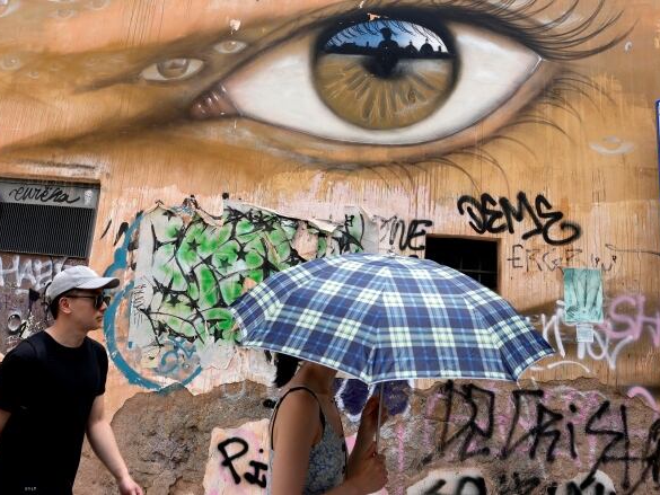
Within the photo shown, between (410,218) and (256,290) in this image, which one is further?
(410,218)

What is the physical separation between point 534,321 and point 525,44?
8.44 ft

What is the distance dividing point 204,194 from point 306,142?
1011 millimetres

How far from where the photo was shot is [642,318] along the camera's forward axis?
195 inches

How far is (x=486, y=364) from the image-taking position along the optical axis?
79.9 inches

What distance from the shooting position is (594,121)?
17.7 ft

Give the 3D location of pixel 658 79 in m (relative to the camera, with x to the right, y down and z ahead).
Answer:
(2.98, -1.53, 5.41)

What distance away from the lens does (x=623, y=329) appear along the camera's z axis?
4.94 metres

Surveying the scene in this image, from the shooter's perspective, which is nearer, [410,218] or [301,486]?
[301,486]

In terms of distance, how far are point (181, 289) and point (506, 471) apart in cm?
305

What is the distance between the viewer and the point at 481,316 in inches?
85.5

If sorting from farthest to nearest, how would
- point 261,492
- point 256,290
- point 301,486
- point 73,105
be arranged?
1. point 73,105
2. point 261,492
3. point 256,290
4. point 301,486

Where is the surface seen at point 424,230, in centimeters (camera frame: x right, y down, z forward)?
(82, -15, 527)

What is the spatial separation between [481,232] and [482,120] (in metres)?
1.05

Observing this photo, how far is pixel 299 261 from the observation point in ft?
17.5

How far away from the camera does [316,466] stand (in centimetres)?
216

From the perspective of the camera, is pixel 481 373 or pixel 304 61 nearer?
pixel 481 373

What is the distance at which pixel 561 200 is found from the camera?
5.23m

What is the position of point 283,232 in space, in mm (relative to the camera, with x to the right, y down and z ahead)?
(-397, -127, 5366)

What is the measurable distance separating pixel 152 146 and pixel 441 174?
262cm

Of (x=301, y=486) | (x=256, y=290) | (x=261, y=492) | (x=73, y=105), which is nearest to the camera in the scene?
(x=301, y=486)

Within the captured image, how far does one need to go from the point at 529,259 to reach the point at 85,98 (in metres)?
4.30

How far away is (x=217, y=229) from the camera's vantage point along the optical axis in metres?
5.42
